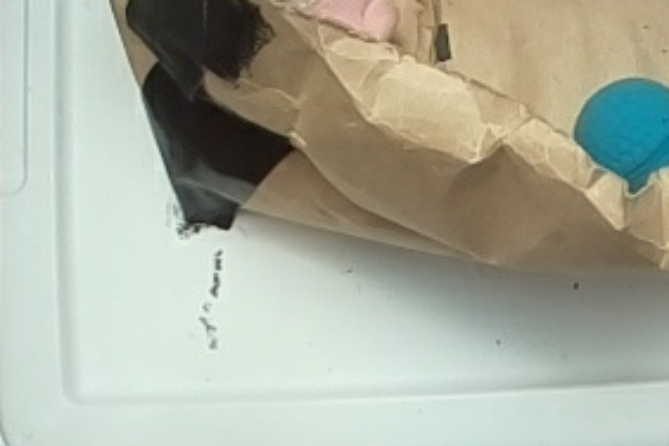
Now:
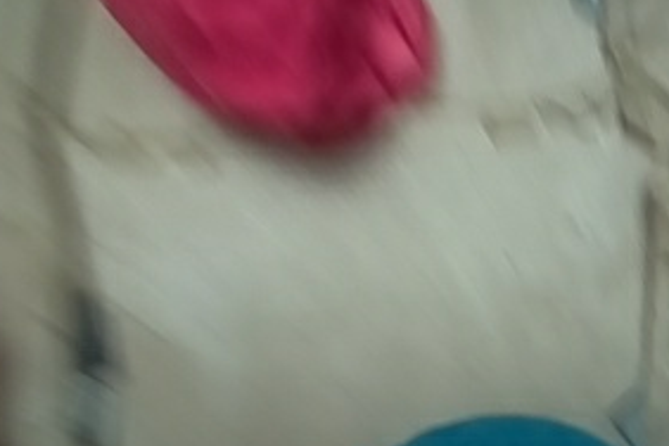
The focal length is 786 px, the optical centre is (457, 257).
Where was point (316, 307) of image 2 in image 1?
[550, 40]
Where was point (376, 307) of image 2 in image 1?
[579, 43]
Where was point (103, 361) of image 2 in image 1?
[446, 55]
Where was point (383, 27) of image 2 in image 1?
out of view
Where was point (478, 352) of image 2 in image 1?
[627, 68]
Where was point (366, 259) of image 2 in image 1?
[576, 20]
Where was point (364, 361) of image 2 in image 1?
[571, 68]
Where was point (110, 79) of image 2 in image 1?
out of view
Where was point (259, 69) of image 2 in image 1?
out of view
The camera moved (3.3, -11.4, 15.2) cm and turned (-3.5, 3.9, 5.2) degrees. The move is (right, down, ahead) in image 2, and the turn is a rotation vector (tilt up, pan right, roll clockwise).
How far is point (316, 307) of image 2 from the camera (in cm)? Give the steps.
In image 1: (550, 40)
Lens distortion: small
With the camera's turn undone = (550, 40) rotated by (3.5, -3.9, -5.2) degrees = (475, -17)
Parallax in y = -17 − 307 = -324 px
Pixels from centre = -17 − 257 = -274 px
Depth = (focal length × move down − pixels from centre × move ahead) ÷ parallax = (786 × (-11.4) − (-274) × 15.2) ÷ (-324) = (-8960.4 − (-4164.8)) ÷ (-324) = -4795.6 ÷ (-324) = 14.8 cm
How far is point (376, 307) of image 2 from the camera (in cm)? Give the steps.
In image 1: (579, 43)
Lens distortion: small
With the camera's turn undone = (579, 43) rotated by (3.5, -3.9, -5.2) degrees = (504, -16)
Parallax in y = -16 − 307 = -323 px
Pixels from centre = -16 − 257 = -273 px
Depth = (focal length × move down − pixels from centre × move ahead) ÷ parallax = (786 × (-11.4) − (-273) × 15.2) ÷ (-323) = (-8960.4 − (-4149.6)) ÷ (-323) = -4810.8 ÷ (-323) = 14.9 cm
